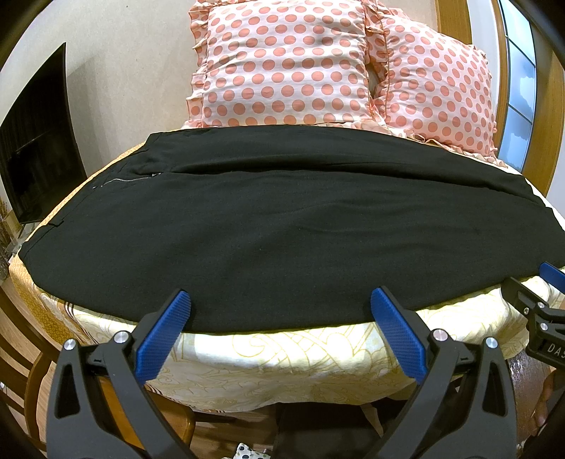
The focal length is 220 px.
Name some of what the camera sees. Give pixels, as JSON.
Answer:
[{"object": "dark TV screen", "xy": [32, 141]}]

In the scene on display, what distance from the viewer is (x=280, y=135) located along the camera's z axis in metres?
0.322

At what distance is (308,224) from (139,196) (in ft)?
0.625

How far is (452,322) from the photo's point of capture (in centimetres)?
9.2

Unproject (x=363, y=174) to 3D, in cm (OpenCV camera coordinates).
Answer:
(9.7, -6.6, 23.4)

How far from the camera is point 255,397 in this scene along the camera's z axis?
0.351ft

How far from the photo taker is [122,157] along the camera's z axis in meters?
0.402

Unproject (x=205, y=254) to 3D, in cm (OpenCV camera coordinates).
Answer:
(-4.9, 1.5, 13.5)

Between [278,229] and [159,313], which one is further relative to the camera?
[278,229]

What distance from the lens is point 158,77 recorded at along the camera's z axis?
0.477 metres

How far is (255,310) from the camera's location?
107 millimetres

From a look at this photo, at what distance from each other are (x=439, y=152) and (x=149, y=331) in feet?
1.408

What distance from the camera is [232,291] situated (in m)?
0.115

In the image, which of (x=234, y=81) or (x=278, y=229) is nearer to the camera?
(x=278, y=229)

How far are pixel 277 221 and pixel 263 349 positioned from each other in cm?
9.3

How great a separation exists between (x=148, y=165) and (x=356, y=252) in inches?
11.98

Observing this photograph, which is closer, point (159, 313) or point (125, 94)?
point (159, 313)

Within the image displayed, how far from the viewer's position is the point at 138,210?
0.597ft
